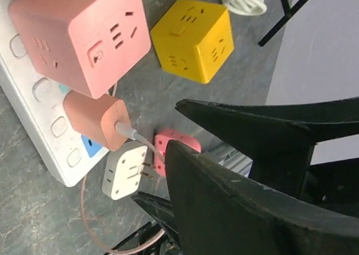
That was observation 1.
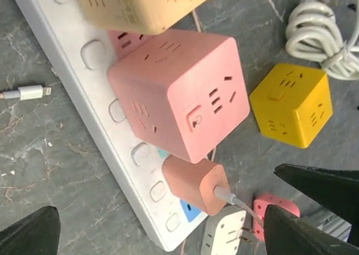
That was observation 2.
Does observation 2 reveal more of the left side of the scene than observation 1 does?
yes
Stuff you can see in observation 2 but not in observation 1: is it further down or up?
up
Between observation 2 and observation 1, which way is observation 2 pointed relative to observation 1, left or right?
left
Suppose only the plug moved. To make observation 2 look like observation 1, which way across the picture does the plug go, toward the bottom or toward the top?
toward the top
